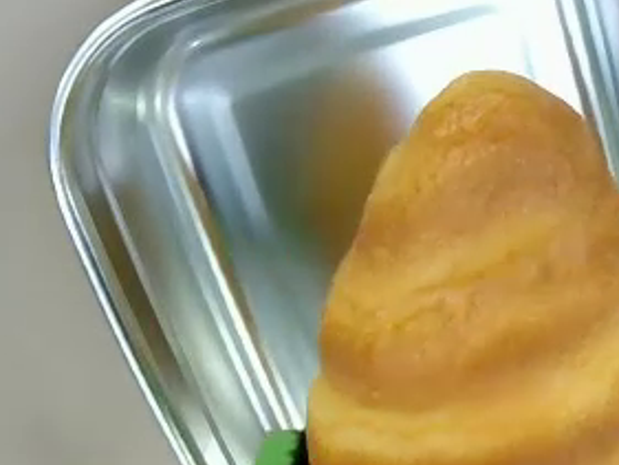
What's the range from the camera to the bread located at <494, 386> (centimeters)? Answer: Approximately 11.0 cm.
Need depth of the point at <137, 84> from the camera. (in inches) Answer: Approximately 6.8 in.
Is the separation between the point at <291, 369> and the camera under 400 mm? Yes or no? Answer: Yes.
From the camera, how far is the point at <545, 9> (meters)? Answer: Approximately 0.181 m.
